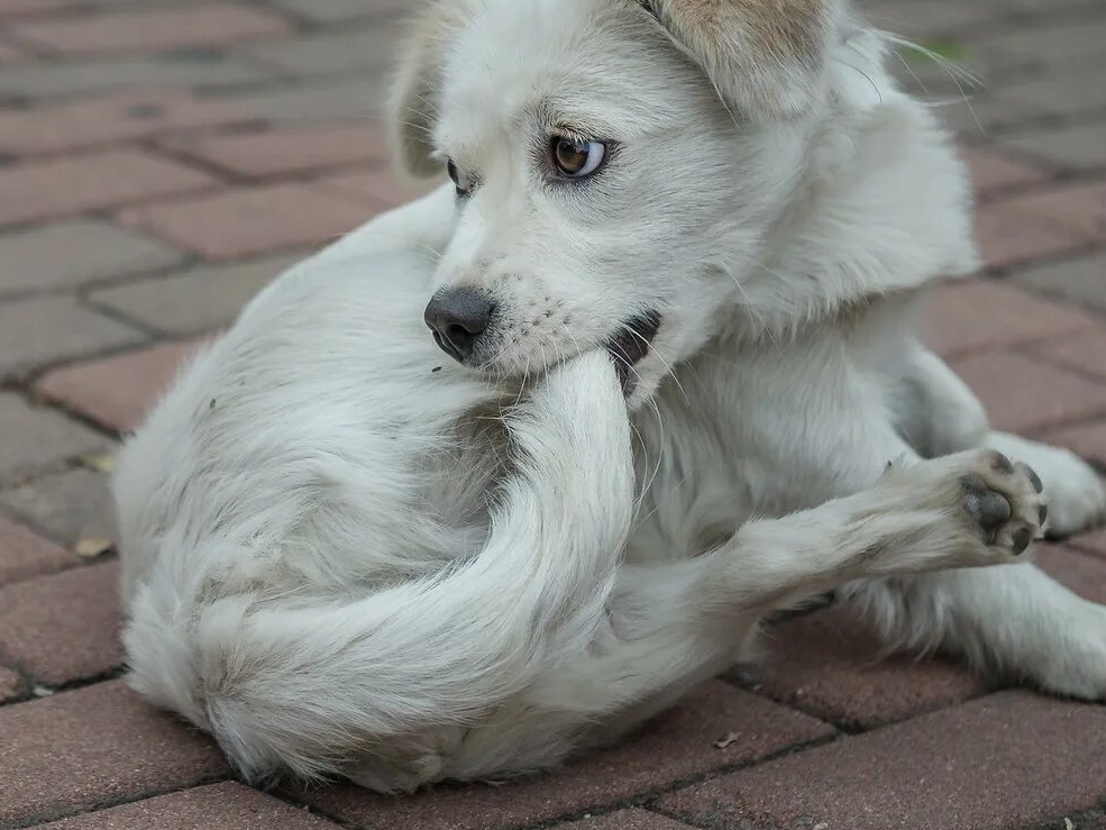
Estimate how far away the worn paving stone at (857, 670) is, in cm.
268.2
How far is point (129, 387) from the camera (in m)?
3.479
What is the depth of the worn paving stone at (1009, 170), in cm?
442.2
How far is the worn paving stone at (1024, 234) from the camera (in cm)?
409.8
